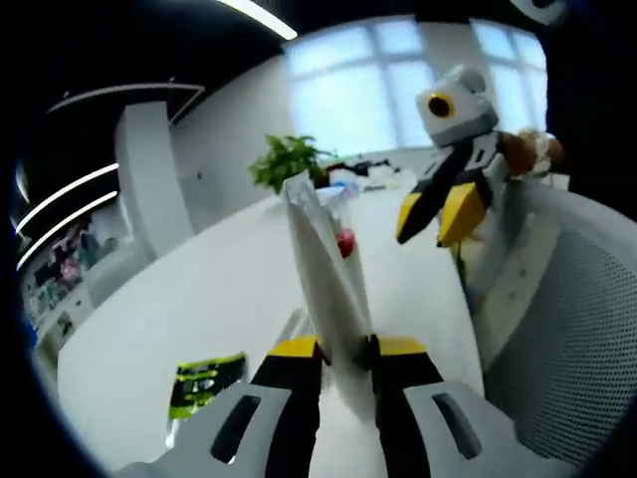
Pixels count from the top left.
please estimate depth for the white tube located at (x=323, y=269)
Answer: About 3 in from the camera.
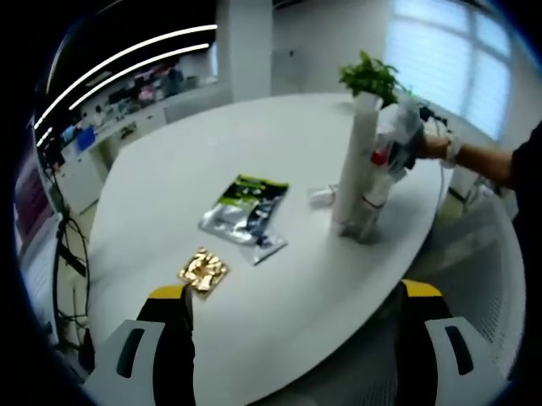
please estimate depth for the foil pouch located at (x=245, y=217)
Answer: About 12 in from the camera.
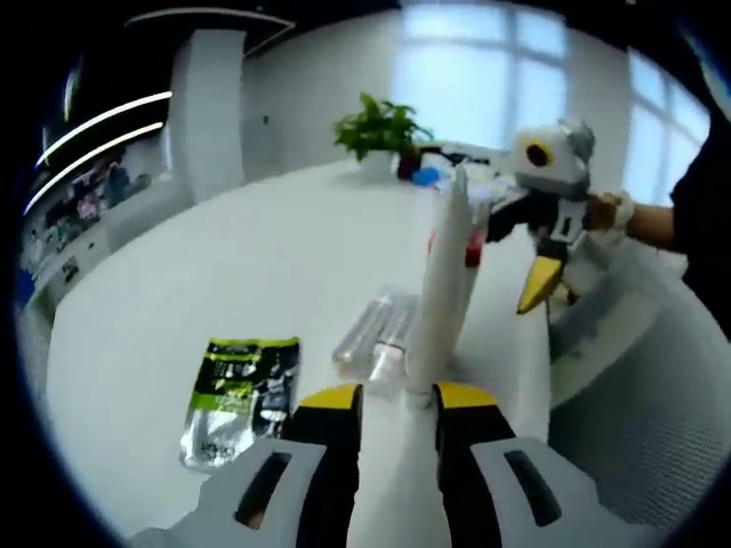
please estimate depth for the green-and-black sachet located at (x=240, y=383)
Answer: About 7 in from the camera.
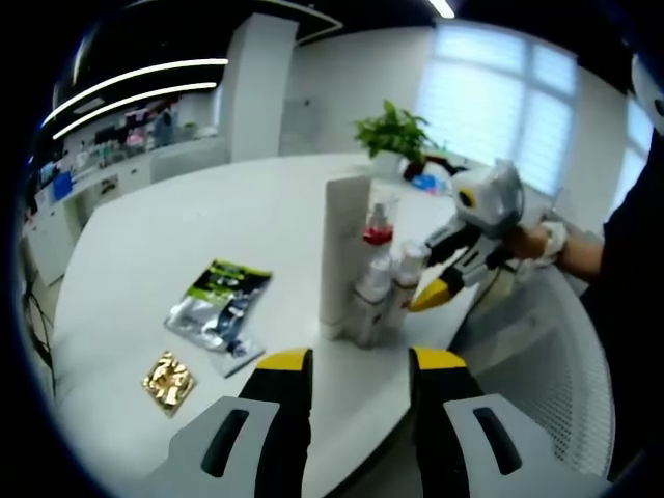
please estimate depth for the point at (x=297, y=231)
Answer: About 18 in from the camera.
